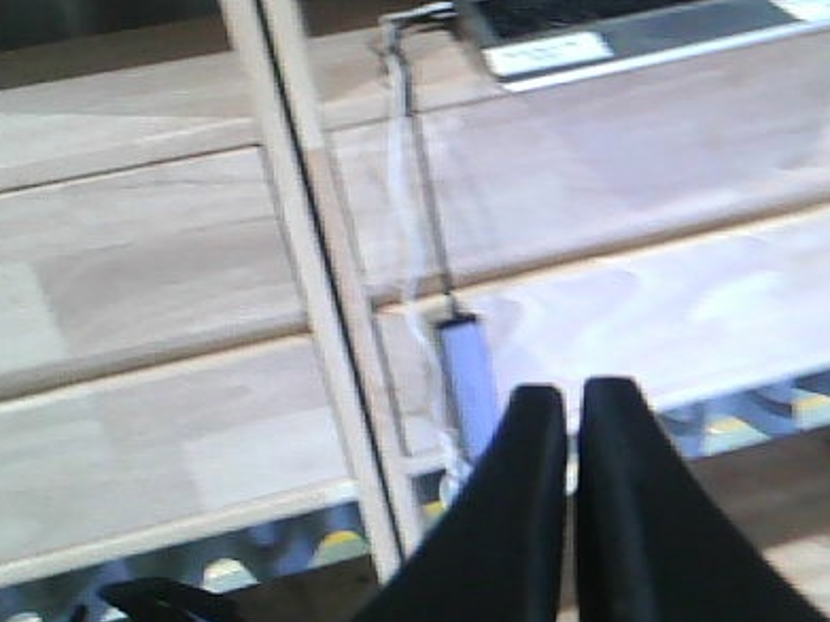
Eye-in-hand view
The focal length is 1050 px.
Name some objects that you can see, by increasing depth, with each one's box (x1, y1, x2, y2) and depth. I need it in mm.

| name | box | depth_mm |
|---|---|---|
| white cable | [376, 2, 469, 497] | 766 |
| black cable | [382, 4, 465, 318] | 840 |

